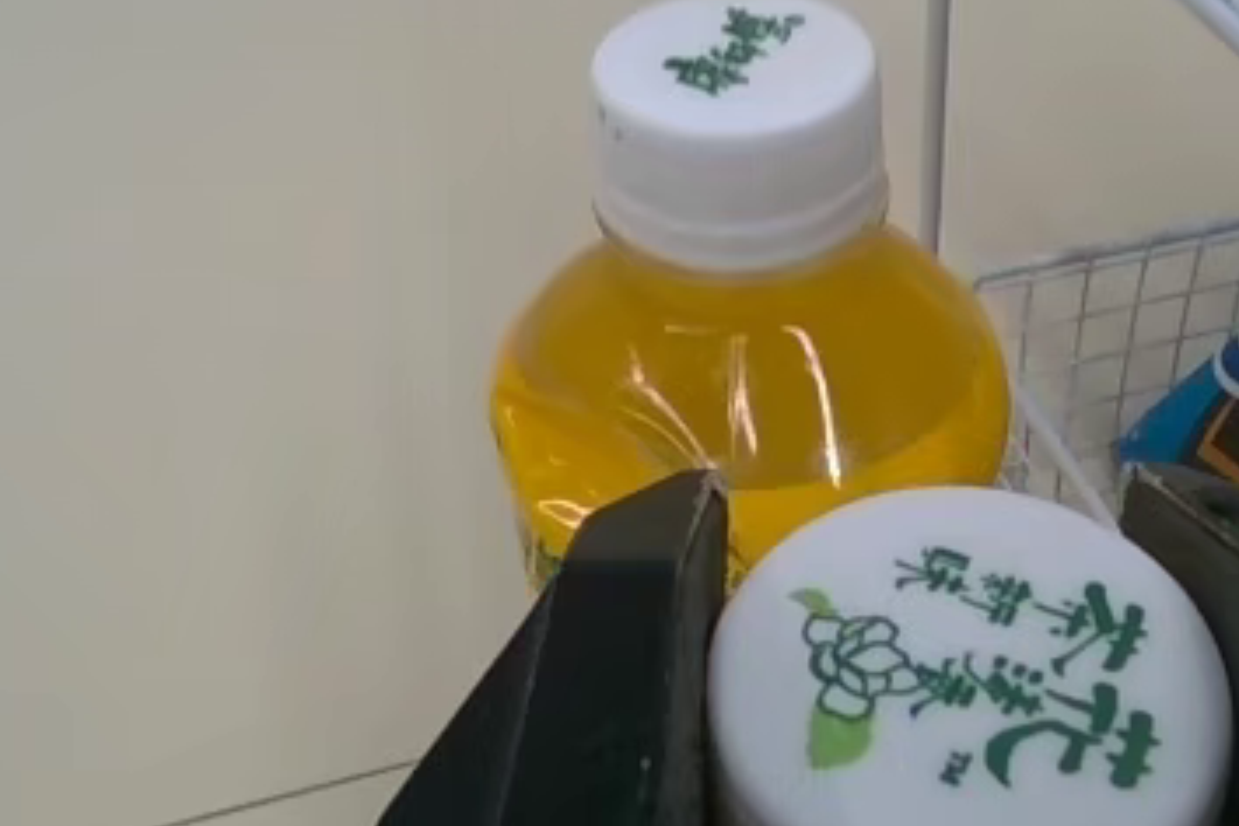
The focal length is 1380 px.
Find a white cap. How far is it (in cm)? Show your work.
Pixel: (971, 712)
Edges: (715, 785), (1223, 785)
Span in the image = 1223 - 715 = 508 px
Real span ≈ 2.7 cm
Depth = focal length × real span / span in the image = 1380 × 2.7 / 508 = 7.3 cm
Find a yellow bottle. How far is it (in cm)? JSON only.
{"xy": [754, 334], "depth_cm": 14.4}
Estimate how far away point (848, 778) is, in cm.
7.3
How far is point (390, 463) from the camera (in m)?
0.318
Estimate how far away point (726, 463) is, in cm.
14.5
